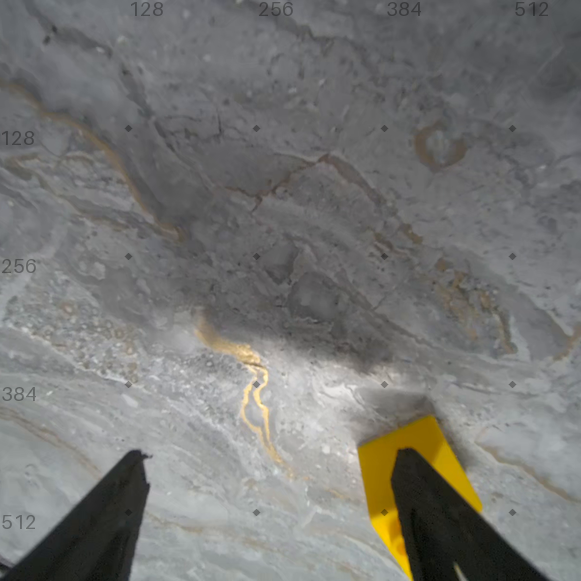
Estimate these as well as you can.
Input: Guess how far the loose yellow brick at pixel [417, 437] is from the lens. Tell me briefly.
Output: Roughly 11.8 cm from the viewpoint.
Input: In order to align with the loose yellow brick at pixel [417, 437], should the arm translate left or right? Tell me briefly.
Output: From what I can see, right.
